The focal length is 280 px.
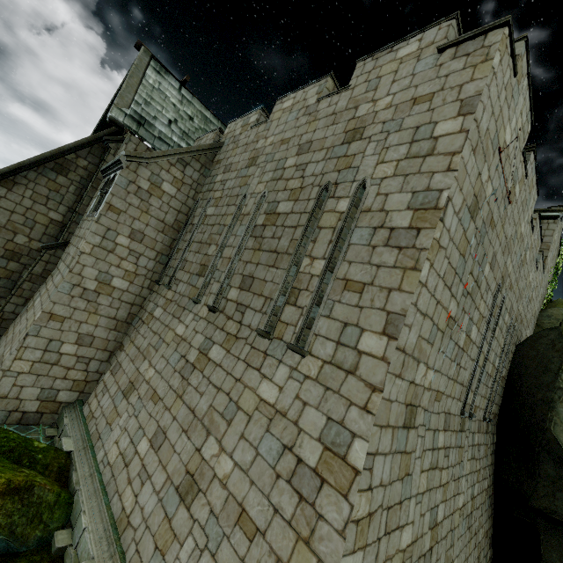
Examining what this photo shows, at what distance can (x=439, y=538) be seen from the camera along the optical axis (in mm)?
5809

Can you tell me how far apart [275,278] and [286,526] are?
418cm

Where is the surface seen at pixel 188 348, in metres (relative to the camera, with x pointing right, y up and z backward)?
(-2.36, -1.71, -7.15)

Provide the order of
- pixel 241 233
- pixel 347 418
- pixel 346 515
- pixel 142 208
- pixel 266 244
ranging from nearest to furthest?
pixel 346 515
pixel 347 418
pixel 266 244
pixel 241 233
pixel 142 208

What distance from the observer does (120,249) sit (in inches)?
387

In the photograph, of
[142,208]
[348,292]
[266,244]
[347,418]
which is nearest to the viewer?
[347,418]

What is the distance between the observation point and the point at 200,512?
4.55 m

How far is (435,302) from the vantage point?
185 inches

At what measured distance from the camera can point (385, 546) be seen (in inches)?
157

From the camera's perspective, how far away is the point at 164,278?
10320 mm

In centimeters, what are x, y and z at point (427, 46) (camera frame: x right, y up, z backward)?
(306, 491, -588)

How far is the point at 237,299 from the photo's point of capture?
22.6ft

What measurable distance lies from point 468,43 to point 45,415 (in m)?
14.1

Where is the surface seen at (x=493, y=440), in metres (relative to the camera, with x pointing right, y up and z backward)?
(8.07, -6.05, -10.73)

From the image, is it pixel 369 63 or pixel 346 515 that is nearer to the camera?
pixel 346 515

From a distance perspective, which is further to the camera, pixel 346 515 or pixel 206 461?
pixel 206 461

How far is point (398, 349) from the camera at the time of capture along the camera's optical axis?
13.2 ft

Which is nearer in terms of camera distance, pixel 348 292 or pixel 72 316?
pixel 348 292

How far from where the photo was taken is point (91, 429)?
786 cm

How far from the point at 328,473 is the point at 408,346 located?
6.88 ft

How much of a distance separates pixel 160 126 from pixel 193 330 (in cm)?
1190

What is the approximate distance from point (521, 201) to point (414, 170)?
16.7ft

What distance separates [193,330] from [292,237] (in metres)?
3.61
